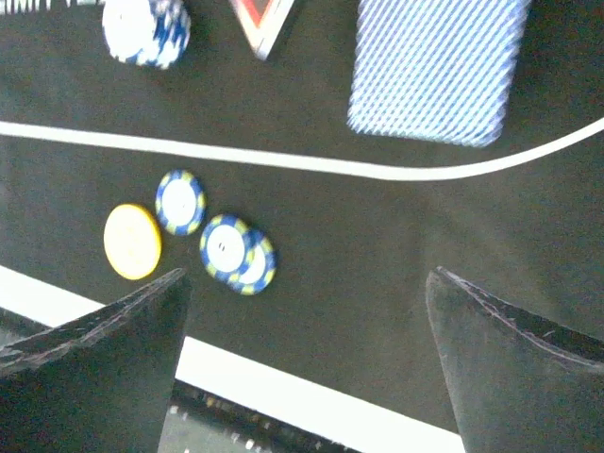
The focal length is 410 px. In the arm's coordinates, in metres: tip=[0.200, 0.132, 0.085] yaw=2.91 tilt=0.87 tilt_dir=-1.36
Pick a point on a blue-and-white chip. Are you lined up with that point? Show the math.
Blue-and-white chip: pixel (179, 193)
Going straight down, the gripper lands at: (373, 244)
Error right in the image: about -0.130 m
Error up in the image: about 0.025 m
Image right, in the arm's axes = (cos(yaw), sin(yaw)) = (cos(2.91), sin(2.91)) = (-0.973, 0.230)
Image up, in the arm's axes = (-sin(yaw), cos(yaw)) = (-0.230, -0.973)
Move = error right * image right + error up * image up = -0.130 * (-0.973, 0.230) + 0.025 * (-0.230, -0.973) = (0.121, -0.054) m
New position = tip + move = (0.200, 0.132) + (0.121, -0.054) = (0.321, 0.078) m
Distance to move = sqrt(0.121^2 + (-0.054)^2) = 0.133 m
Lined up (within 0.02 m)? 0.133 >= 0.02, so no
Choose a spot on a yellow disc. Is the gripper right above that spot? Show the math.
Yellow disc: pixel (131, 233)
Going straight down, the gripper lands at: (373, 244)
Error right in the image: about -0.175 m
Error up in the image: about -0.003 m
Image right, in the arm's axes = (cos(yaw), sin(yaw)) = (cos(2.91), sin(2.91)) = (-0.973, 0.230)
Image up, in the arm's axes = (-sin(yaw), cos(yaw)) = (-0.230, -0.973)
Move = error right * image right + error up * image up = -0.175 * (-0.973, 0.230) + (-0.003) * (-0.230, -0.973) = (0.171, -0.037) m
New position = tip + move = (0.200, 0.132) + (0.171, -0.037) = (0.371, 0.095) m
Distance to move = sqrt(0.171^2 + (-0.037)^2) = 0.175 m
Lined up (within 0.02 m)? 0.175 >= 0.02, so no
